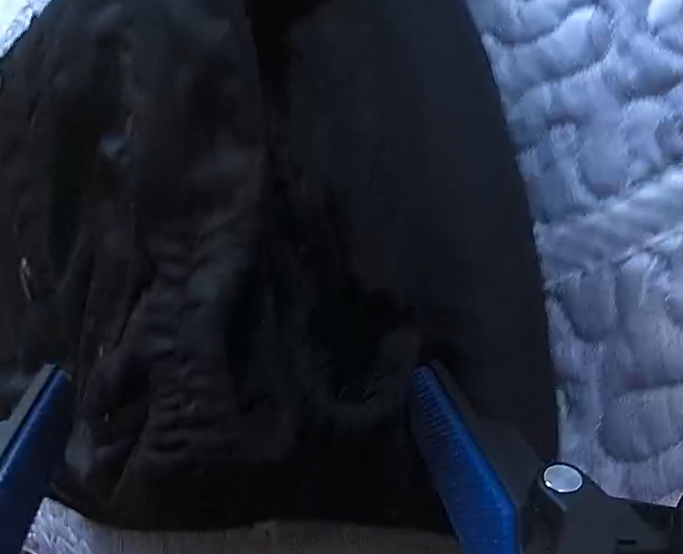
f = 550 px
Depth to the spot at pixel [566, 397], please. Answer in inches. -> ~6.2 inches
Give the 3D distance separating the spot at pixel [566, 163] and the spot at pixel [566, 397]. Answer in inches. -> ~2.8 inches
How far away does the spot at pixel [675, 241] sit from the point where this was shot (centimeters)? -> ~13.7 centimeters
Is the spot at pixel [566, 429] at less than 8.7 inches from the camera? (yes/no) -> Yes
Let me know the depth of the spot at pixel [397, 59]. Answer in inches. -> ~6.0 inches
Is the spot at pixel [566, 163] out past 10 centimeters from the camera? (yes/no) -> Yes
